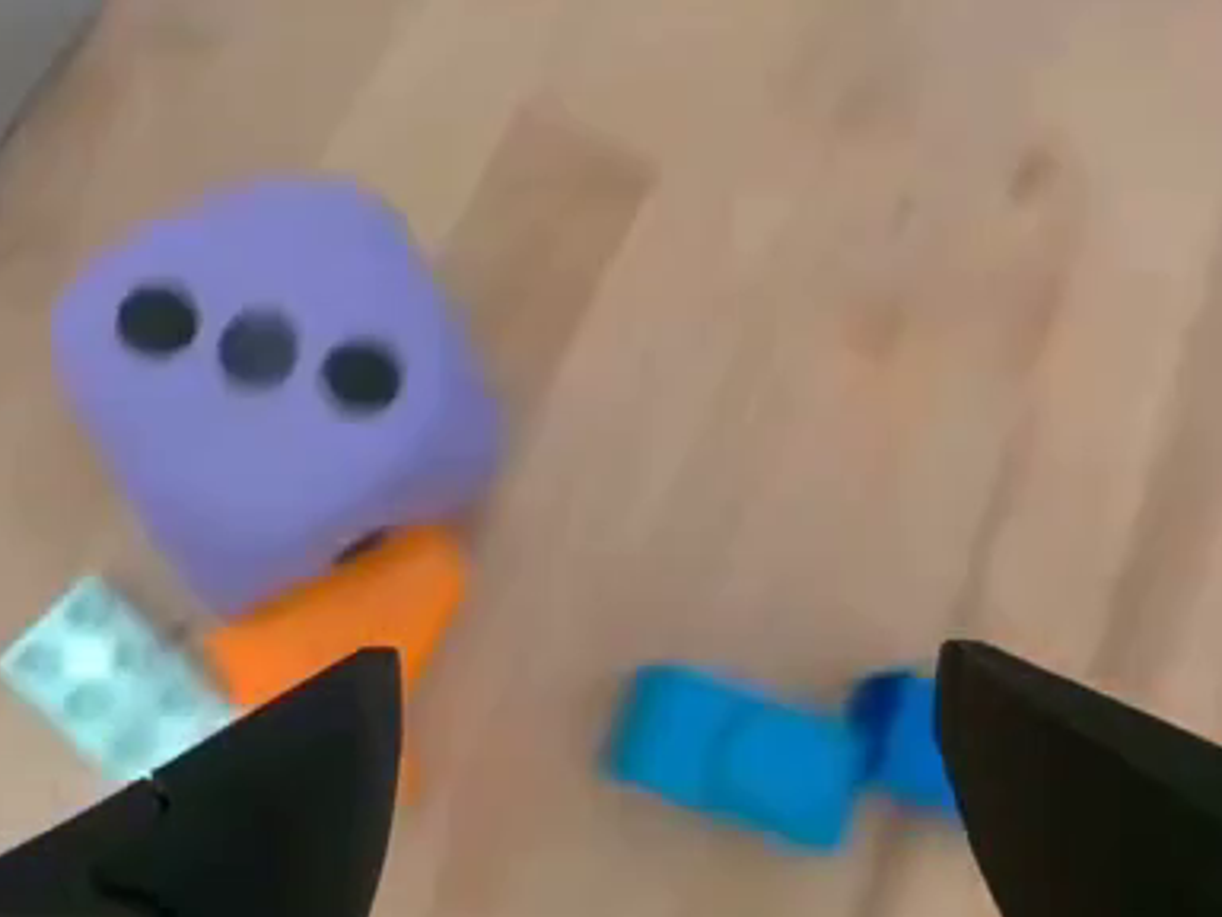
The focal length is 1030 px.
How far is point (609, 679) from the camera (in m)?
0.29
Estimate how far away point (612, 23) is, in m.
0.34
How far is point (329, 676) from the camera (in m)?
0.10
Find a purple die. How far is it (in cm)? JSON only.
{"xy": [265, 358], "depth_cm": 21.3}
